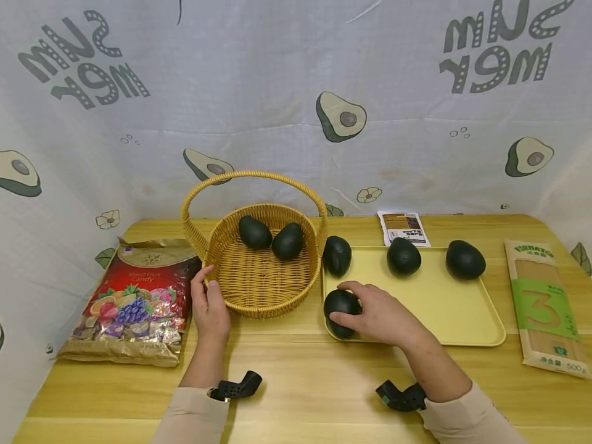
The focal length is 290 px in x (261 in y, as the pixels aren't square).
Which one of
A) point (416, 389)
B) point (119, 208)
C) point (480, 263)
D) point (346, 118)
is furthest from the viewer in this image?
point (119, 208)

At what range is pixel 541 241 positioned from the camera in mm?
613

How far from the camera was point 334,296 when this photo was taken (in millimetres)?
512

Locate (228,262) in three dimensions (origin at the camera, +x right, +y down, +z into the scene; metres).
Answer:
(-0.146, 0.097, 0.619)

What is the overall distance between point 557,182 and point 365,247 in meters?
0.415

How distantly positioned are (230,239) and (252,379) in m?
0.321

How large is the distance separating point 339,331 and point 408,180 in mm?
371

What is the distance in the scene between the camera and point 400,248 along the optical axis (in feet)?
1.858

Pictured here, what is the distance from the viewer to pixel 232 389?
41.6 centimetres

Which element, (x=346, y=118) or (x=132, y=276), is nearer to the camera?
(x=346, y=118)

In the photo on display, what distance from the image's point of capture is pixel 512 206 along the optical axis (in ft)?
2.194

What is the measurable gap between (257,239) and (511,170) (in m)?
0.535

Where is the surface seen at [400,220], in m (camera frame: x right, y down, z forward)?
(0.238, -0.003, 0.668)

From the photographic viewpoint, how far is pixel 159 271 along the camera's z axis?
56.4 centimetres

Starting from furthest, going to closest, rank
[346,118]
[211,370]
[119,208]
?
[119,208], [346,118], [211,370]

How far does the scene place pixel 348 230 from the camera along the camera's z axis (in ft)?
2.193

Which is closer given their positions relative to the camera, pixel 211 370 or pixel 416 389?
pixel 416 389

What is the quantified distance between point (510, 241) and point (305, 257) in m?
0.437

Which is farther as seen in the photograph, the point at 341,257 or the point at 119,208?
the point at 119,208

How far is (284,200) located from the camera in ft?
2.159

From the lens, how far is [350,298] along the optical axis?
50.3 cm

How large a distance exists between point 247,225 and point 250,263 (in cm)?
9.1

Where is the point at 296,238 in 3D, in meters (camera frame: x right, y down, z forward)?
(0.001, 0.039, 0.612)
